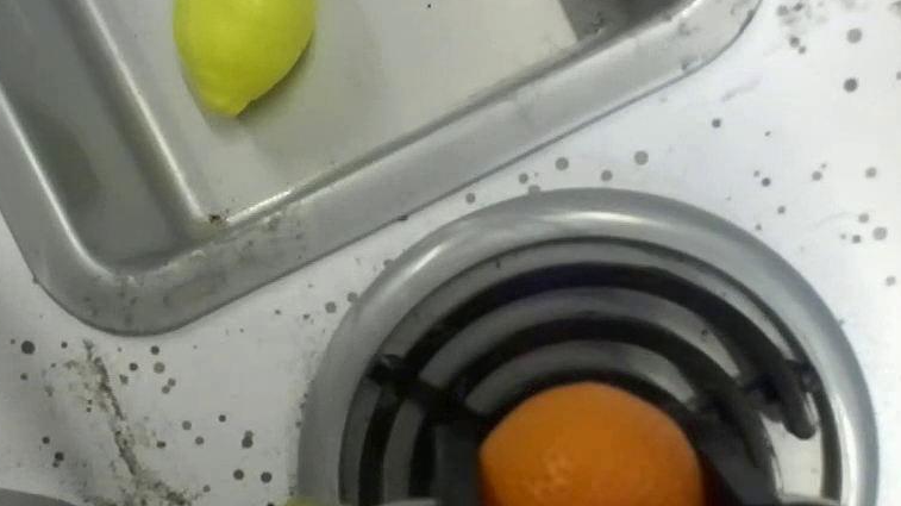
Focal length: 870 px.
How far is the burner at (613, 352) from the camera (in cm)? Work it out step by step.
Actual span ≈ 12.8 cm
Opposite edges: (330, 348), (853, 357)
Apparent span = sqrt((853 - 330)^2 + (357 - 348)^2) = 523 px
Depth = focal length * actual span / apparent span = 870 * 12.8 / 523 = 21.3 cm
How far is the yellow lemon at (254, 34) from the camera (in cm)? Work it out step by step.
Actual span ≈ 3.8 cm
Opposite edges: (175, 34), (311, 34)
Apparent span = 311 - 175 = 136 px
Depth = focal length * actual span / apparent span = 870 * 3.8 / 136 = 24.3 cm
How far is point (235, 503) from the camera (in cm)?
23.1
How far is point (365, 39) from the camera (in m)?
0.263
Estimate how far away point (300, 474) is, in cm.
22.4
